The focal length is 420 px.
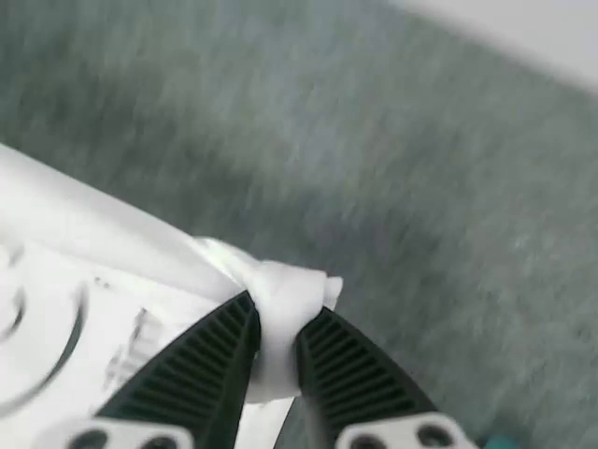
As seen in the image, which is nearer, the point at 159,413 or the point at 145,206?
the point at 159,413

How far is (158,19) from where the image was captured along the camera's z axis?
0.693 feet

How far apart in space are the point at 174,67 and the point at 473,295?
19.3cm

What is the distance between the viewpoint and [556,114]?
26.0 cm

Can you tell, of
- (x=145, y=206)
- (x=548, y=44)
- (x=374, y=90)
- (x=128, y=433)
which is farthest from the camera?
(x=548, y=44)

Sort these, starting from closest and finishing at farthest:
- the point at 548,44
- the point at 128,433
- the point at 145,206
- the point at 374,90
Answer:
the point at 128,433 < the point at 145,206 < the point at 374,90 < the point at 548,44

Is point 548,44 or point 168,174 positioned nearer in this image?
point 168,174

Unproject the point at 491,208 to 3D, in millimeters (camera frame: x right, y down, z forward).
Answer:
(103, -9, 237)

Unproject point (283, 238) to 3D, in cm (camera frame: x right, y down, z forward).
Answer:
(-1.2, 0.7, 20.6)

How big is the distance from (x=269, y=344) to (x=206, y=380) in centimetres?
3.2

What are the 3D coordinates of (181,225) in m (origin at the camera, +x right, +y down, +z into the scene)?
(-0.059, 0.000, 0.198)

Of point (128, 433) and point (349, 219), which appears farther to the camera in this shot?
point (349, 219)

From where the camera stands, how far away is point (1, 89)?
0.623ft

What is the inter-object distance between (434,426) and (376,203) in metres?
0.152

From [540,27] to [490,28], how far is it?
30 millimetres

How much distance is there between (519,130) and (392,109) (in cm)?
8.2

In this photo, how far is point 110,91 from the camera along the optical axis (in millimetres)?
201

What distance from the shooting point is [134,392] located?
83mm

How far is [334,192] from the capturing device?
215 mm

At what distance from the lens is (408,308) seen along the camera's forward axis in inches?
8.53

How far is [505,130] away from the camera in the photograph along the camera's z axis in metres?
0.248

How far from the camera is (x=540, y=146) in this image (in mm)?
252

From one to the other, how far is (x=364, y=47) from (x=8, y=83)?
17.6cm
